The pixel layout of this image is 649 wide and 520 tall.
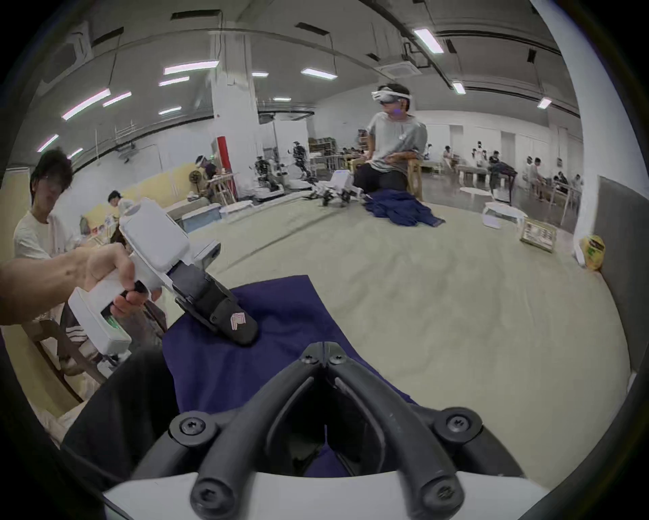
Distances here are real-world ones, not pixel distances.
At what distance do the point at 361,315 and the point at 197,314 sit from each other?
0.816 feet

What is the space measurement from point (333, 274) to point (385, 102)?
1.309m

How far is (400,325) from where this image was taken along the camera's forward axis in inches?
11.20

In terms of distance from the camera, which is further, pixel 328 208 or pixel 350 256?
pixel 328 208

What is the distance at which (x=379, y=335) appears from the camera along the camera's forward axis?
275 millimetres

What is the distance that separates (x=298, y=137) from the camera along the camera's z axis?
15.774 ft

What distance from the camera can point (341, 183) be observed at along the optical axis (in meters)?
0.892

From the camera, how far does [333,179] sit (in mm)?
924

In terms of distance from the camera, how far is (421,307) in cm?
31.0

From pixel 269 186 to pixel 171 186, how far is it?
9.265ft

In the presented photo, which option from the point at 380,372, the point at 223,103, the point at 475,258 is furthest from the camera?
the point at 223,103

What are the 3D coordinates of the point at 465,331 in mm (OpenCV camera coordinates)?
(227, 115, 243)

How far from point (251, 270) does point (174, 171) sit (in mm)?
5346

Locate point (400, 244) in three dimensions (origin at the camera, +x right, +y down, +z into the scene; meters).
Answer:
(0.212, -0.045, 0.515)

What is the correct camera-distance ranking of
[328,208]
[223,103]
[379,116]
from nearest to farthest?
[328,208]
[379,116]
[223,103]

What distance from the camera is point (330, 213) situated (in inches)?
32.63

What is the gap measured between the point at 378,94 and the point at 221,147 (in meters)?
4.087

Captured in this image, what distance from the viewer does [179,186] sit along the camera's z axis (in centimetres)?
379.0

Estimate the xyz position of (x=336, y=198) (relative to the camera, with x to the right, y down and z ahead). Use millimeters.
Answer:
(59, -321, 958)

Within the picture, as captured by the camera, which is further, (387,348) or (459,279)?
(459,279)

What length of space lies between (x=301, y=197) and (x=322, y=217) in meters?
0.535

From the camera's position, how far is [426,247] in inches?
19.10

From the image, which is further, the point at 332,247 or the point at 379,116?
the point at 379,116
